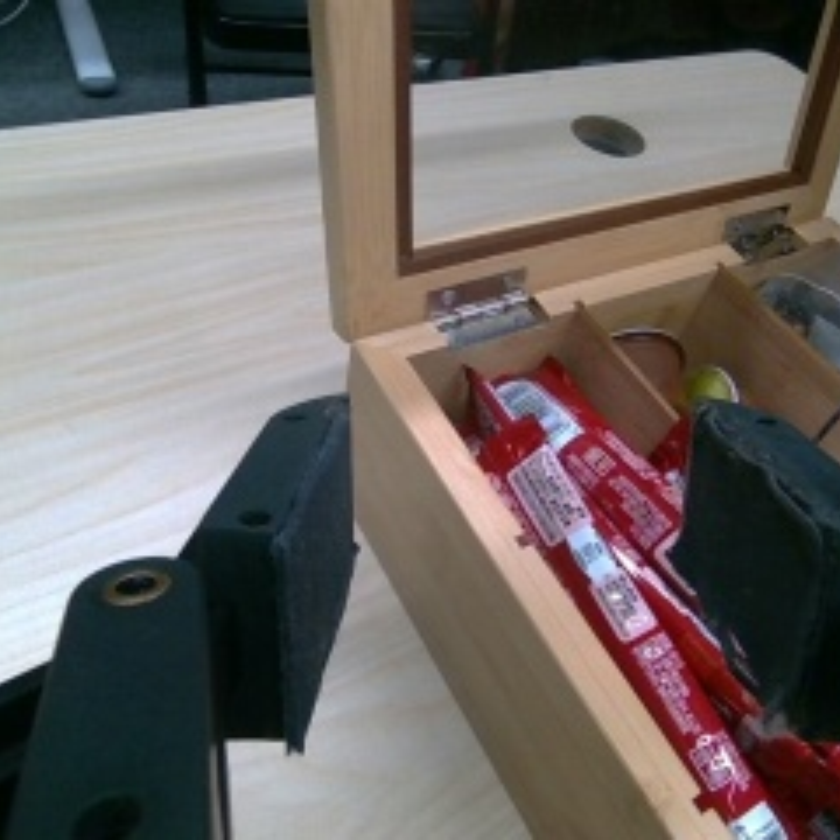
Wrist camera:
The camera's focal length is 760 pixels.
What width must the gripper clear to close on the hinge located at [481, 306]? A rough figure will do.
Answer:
2 centimeters
